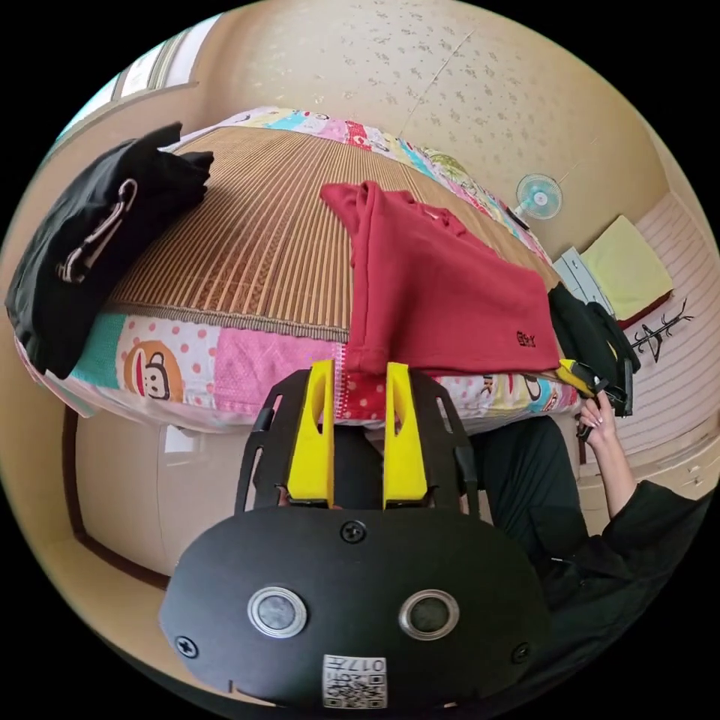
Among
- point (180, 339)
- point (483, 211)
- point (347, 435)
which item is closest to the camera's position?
point (180, 339)

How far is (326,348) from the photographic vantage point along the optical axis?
197 mm

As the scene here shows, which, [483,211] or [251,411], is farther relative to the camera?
[483,211]

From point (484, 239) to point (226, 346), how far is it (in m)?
0.756

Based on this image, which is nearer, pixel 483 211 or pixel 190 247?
pixel 190 247

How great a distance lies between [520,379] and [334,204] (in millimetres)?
415

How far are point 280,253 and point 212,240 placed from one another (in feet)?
0.298

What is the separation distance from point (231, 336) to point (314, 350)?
7.8cm

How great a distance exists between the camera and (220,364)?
0.159 metres

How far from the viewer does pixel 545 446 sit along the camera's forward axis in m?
0.373

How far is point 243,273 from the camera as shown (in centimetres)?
19.1

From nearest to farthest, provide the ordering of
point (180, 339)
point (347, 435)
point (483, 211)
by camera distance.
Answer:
point (180, 339)
point (347, 435)
point (483, 211)

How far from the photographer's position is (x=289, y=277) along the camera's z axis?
209mm

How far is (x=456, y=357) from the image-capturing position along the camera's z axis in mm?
243

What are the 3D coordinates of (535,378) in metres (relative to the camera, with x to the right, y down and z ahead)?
(0.325, 0.019, 0.322)

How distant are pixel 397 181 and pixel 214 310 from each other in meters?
0.620

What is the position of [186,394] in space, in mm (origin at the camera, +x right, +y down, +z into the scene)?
(-157, 23, 148)

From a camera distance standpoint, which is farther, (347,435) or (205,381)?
(347,435)

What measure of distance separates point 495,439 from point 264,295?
617 millimetres

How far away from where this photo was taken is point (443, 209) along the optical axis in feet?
1.430

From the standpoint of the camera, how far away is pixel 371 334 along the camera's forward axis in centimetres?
19.3

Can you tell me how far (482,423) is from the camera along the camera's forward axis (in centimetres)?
33.6

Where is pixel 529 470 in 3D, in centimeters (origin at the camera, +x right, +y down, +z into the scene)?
(38.0, 23.4, 36.3)
